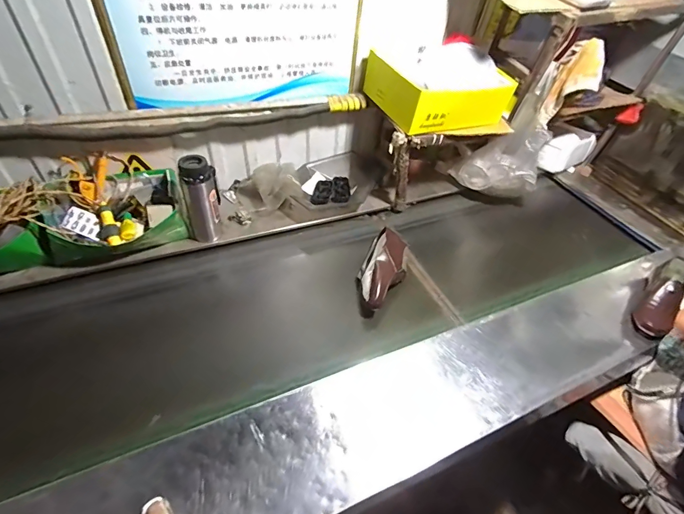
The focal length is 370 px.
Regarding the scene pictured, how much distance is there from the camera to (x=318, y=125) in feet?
3.91

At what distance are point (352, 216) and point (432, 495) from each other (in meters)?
1.07

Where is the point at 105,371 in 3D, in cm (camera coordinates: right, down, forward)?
(-53.6, 26.0, 85.6)

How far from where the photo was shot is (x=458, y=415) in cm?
73.1

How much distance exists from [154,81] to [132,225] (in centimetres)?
36.4

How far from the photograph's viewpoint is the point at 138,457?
61.7 cm

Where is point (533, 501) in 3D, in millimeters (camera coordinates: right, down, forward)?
(662, 844, 1273)

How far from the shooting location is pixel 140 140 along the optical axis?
106.5 cm

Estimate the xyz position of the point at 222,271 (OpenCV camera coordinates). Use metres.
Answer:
(-0.323, 0.038, 1.018)

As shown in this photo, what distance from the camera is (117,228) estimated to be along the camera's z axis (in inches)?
38.65

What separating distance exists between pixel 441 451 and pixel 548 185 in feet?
3.75

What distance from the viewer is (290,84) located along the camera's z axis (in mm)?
1057

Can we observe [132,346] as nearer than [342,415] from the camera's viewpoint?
No

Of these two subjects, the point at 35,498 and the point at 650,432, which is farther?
the point at 650,432

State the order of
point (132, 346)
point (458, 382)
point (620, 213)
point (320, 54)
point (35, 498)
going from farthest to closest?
point (620, 213) > point (320, 54) > point (132, 346) > point (458, 382) > point (35, 498)

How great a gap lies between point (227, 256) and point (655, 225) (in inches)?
53.73

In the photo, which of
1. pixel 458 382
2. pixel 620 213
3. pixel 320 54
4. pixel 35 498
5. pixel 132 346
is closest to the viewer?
pixel 35 498

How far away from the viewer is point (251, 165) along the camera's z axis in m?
1.21

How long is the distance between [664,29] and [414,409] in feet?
4.63

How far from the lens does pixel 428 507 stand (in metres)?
1.36

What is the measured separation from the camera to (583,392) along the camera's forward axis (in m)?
0.84

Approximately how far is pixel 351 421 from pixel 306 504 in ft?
0.51

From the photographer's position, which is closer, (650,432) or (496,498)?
(650,432)
